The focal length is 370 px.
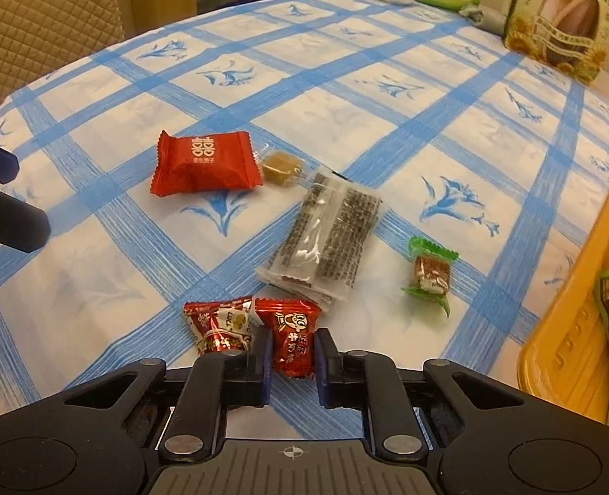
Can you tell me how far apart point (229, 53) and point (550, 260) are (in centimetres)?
37.1

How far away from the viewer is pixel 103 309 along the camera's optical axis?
177 mm

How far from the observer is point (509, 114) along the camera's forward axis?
0.346 m

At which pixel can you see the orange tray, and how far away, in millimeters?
(593, 261), 138 millimeters

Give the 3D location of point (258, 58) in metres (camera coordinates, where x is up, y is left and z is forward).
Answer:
(0.203, 0.048, 0.365)

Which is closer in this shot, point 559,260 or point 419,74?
point 559,260

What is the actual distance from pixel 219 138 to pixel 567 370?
260 mm

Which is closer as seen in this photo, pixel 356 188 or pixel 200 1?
pixel 356 188

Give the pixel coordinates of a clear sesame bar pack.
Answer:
(328, 236)

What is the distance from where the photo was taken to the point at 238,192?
236mm

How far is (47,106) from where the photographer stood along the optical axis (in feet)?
0.988

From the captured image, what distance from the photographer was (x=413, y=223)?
23.1cm

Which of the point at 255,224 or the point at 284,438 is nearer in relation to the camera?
the point at 284,438

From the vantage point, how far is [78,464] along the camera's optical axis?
1.75 inches

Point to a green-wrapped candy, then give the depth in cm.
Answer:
(431, 276), 19.0 cm

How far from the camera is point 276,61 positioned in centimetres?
36.2

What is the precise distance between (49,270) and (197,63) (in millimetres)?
270

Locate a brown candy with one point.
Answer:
(278, 166)

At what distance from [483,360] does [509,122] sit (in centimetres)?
27.5

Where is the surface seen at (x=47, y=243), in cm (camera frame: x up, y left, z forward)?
(0.3, 16.4, 19.9)

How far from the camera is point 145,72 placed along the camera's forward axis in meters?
0.341

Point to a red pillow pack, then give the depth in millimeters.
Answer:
[204,164], 218 millimeters
